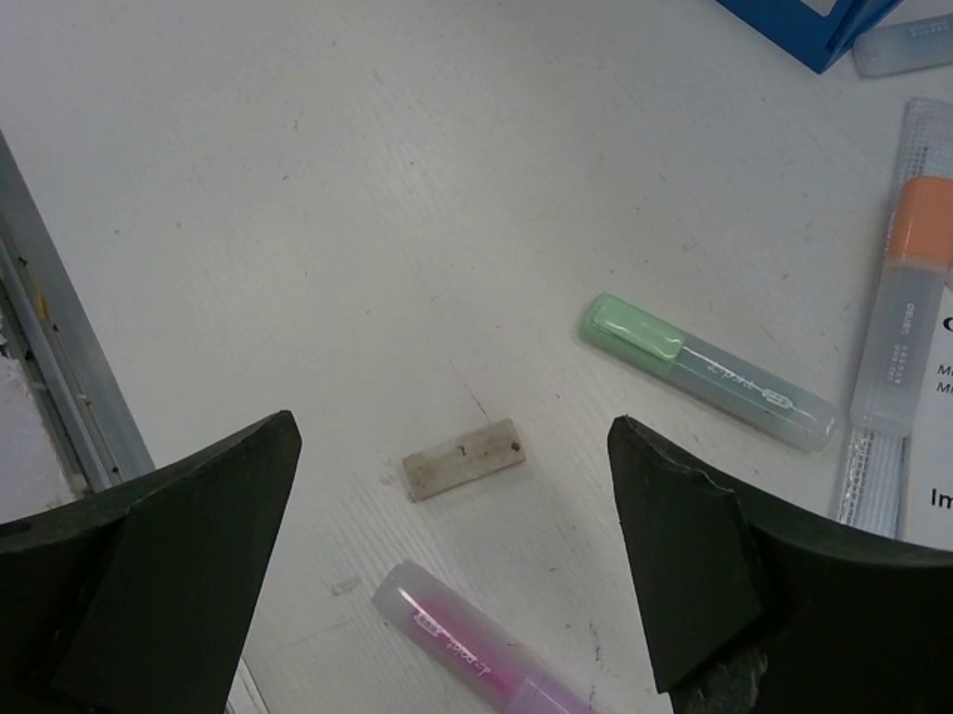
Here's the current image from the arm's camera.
Treating the picture as a map oriented with north at the top, which is further south: the green highlighter at column 733, row 386 or the pink highlighter at column 444, row 625?
The pink highlighter
Wiping the photo from its left edge toward its right edge, which gets reached sooner, the green highlighter at column 733, row 386 or the pink highlighter at column 444, row 625?
The pink highlighter
With the origin at the pink highlighter at column 444, row 625 and x increasing to the right in the image, is the green highlighter at column 733, row 386's x coordinate positive or negative?
Positive
